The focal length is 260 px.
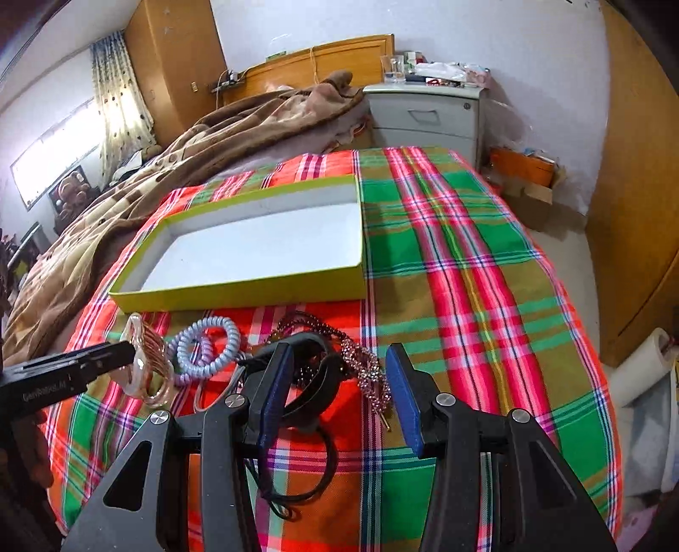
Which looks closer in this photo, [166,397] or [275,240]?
[166,397]

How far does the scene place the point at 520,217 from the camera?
0.934 meters

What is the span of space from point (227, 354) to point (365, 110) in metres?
1.006

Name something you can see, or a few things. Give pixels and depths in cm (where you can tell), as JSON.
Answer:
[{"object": "plaid cloth", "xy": [467, 276], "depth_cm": 19.2}, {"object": "black bangle", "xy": [314, 382]}, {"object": "grey nightstand", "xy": [425, 115], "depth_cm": 70.2}, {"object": "rhinestone hairpin", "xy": [369, 374], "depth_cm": 15.0}]

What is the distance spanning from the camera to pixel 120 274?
0.762 ft

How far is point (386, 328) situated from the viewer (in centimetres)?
17.5

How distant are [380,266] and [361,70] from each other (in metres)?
1.302

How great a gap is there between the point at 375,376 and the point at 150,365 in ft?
0.485

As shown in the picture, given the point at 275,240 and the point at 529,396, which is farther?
the point at 275,240

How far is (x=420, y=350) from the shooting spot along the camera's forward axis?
160mm

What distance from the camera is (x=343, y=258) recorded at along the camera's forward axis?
227 mm

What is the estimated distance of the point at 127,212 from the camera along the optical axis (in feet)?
1.797

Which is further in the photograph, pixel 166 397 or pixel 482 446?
pixel 166 397

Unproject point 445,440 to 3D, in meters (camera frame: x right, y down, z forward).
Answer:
(0.031, 0.044, 0.061)

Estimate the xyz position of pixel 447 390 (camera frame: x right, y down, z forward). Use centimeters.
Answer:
(6.5, 6.2, 13.7)

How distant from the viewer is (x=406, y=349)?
0.162 metres

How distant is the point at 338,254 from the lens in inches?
9.14

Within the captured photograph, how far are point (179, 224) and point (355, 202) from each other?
0.816ft
